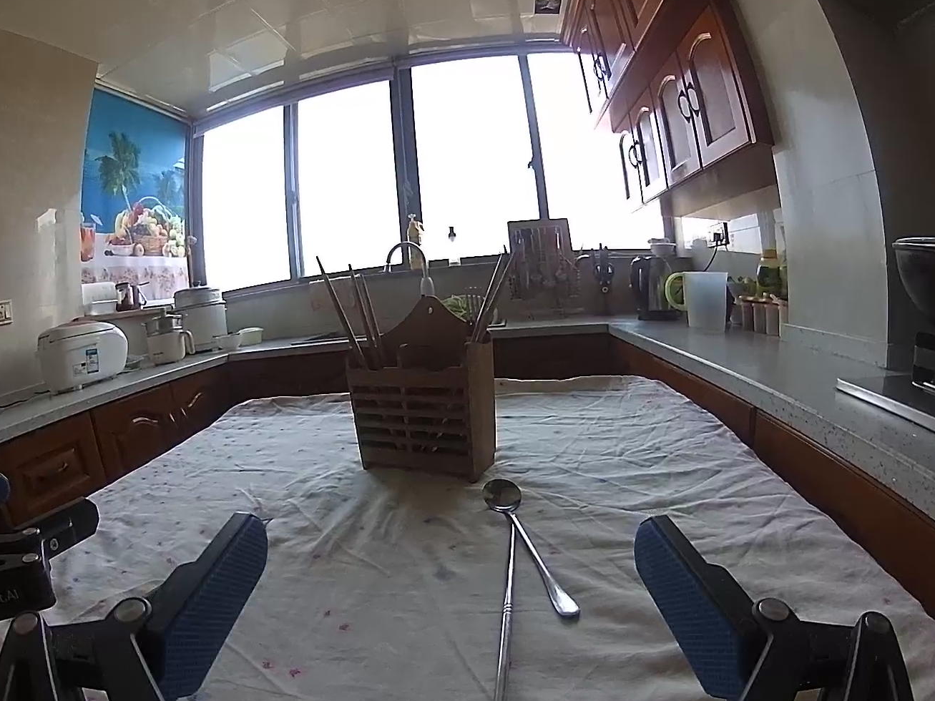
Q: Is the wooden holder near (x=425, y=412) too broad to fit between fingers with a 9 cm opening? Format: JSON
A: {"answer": true}
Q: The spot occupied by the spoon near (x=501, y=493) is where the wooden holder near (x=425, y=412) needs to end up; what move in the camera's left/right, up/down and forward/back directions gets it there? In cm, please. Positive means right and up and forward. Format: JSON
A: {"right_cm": 7.0, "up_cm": -6.8, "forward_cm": -6.7}
